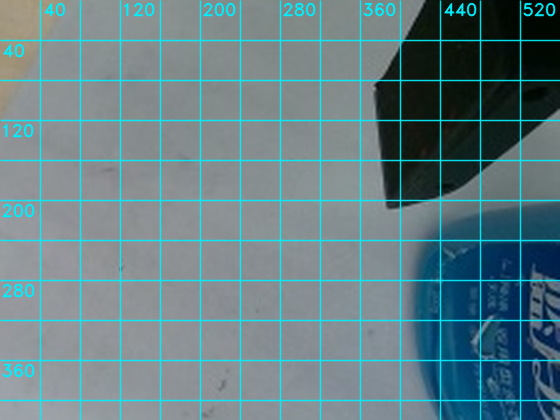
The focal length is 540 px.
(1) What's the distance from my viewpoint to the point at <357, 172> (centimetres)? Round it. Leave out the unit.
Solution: 21
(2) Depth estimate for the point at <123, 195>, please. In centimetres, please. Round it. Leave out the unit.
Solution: 19
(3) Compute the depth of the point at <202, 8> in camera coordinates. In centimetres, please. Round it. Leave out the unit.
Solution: 20
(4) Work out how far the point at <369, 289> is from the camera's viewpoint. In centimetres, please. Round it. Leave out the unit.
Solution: 21
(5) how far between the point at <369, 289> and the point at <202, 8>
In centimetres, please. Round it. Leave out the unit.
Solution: 12
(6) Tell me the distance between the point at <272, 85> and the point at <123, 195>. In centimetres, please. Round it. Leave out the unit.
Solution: 7
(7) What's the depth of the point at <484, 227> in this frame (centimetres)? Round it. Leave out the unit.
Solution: 18
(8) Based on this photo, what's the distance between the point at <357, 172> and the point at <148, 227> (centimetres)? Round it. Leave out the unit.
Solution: 8
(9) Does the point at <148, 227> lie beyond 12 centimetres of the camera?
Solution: Yep.
